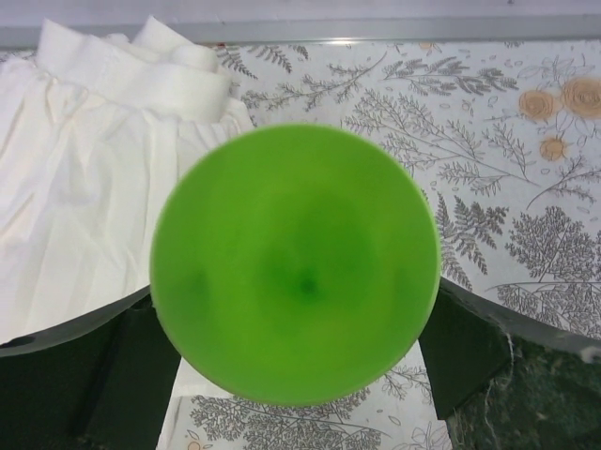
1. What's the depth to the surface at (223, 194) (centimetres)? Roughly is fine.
13 centimetres
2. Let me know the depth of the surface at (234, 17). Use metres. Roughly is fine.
0.33 metres
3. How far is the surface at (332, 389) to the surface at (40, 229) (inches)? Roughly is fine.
9 inches
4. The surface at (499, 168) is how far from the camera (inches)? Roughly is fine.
11 inches
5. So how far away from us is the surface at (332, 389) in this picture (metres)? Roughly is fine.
0.10 metres
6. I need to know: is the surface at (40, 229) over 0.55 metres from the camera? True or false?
false
